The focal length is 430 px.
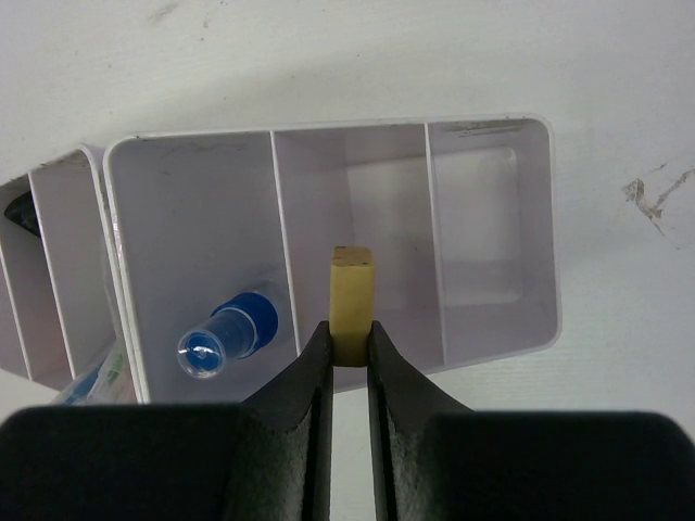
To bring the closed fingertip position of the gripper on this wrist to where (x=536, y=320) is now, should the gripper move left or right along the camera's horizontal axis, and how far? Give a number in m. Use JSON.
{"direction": "right", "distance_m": 0.084}

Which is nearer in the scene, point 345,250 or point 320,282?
point 345,250

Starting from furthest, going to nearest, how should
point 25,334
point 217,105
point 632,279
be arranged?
point 217,105, point 632,279, point 25,334

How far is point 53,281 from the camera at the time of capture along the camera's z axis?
0.167 metres

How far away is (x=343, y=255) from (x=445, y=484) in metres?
0.094

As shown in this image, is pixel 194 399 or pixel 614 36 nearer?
pixel 194 399

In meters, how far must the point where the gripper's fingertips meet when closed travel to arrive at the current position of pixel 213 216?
0.066

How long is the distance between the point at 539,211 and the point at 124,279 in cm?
16.1

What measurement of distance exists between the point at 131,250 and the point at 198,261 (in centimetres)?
2.5

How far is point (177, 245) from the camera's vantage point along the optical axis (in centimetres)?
15.0

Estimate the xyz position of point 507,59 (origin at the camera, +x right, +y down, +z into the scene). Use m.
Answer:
(0.081, -0.112, 0.227)

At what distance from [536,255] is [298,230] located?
0.343ft

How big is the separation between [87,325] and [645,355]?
281 mm

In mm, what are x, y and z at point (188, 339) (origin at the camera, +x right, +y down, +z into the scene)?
(-54, 23, 137)

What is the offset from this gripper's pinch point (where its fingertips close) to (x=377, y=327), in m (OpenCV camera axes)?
(0.008, 0.001, -0.013)

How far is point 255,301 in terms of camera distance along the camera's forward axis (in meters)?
0.166

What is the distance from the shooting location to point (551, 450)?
3.2 centimetres

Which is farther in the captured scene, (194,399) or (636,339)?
(636,339)

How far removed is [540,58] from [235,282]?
19.5 centimetres

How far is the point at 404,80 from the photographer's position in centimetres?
23.9

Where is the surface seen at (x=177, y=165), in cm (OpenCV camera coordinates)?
(-6.3, -3.6, 14.9)

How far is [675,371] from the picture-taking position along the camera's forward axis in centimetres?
23.4

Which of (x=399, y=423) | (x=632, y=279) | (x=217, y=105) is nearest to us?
(x=399, y=423)

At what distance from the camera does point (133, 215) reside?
137 mm

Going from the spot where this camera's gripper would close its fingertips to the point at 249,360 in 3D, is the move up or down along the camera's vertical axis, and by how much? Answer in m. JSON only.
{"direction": "down", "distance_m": 0.021}

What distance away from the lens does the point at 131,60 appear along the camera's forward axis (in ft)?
0.878

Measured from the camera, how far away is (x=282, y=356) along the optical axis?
18.9cm
